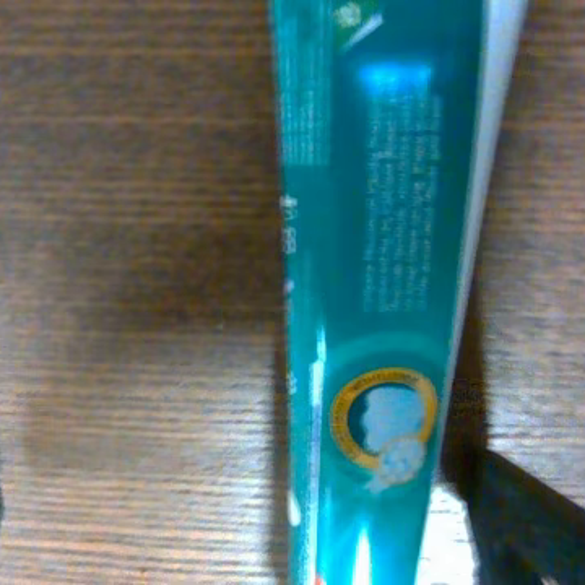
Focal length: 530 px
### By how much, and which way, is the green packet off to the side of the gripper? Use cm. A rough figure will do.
right 2

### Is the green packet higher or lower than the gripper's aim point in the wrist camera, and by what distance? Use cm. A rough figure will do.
up 7

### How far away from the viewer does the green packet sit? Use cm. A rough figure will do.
6

